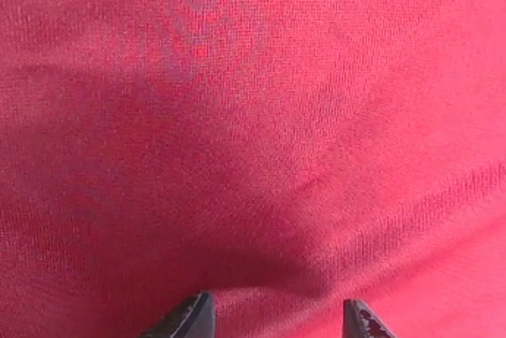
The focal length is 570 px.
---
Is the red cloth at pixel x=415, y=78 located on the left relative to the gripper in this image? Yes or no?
No.
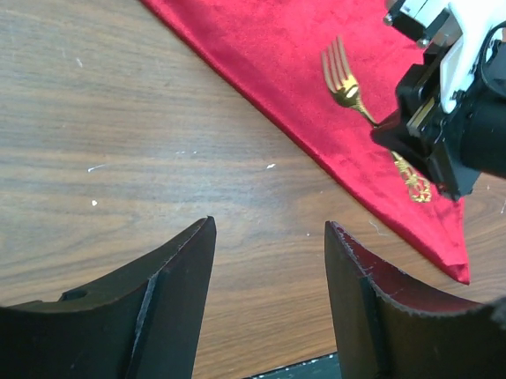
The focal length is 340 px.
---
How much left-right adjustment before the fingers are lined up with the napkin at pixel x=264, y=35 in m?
0.011 to the left
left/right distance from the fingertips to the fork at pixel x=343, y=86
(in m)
0.055 to the right
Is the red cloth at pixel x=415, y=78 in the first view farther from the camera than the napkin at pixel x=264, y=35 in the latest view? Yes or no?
No.
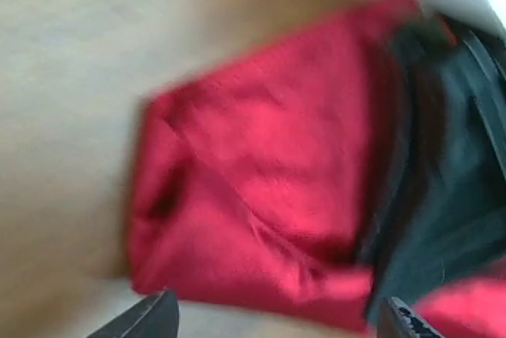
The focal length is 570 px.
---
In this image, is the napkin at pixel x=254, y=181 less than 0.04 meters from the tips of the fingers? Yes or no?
No.
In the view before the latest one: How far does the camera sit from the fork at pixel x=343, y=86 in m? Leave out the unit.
0.281
